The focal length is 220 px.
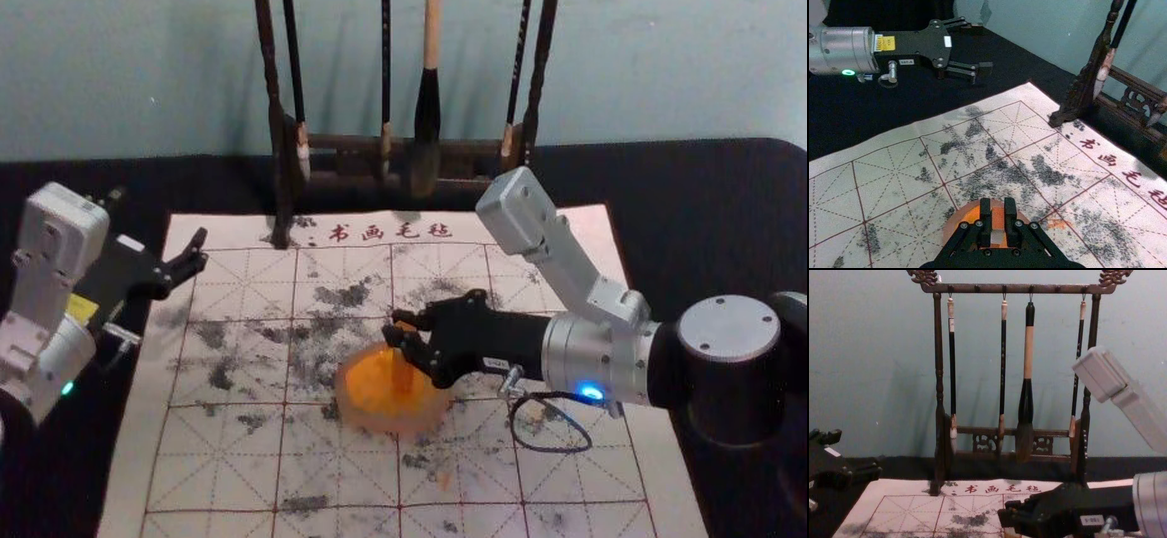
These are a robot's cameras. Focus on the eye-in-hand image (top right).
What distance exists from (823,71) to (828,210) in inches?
6.59

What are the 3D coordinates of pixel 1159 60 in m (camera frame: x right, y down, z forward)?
(0.268, -0.115, 0.339)

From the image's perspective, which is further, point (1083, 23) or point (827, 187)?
point (1083, 23)

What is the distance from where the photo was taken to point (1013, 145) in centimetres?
33.3

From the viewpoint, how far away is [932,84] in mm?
460

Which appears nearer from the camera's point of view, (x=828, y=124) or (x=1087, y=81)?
(x=1087, y=81)

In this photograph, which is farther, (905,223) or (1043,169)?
(1043,169)

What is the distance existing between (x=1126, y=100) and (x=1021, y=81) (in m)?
0.221

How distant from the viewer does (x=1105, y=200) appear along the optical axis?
0.863 ft

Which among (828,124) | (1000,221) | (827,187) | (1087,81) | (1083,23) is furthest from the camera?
(1083,23)

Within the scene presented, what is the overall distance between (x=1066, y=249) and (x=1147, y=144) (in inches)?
8.49

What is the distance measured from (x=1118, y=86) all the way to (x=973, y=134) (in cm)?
28.0

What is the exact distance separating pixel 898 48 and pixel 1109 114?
0.349 m

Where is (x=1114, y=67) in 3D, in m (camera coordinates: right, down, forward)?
(0.167, -0.088, 0.287)

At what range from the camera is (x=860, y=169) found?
301mm

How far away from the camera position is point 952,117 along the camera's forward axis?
1.255 feet

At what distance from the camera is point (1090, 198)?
0.868 feet

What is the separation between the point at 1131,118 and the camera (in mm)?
282

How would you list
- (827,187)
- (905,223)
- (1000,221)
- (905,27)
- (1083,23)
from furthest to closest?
(905,27) → (1083,23) → (827,187) → (905,223) → (1000,221)

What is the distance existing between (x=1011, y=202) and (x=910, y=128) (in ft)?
0.831

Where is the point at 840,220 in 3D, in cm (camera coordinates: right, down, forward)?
(-16.8, 10.0, 25.0)

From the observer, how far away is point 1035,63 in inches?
20.53

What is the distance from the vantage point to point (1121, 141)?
333 mm
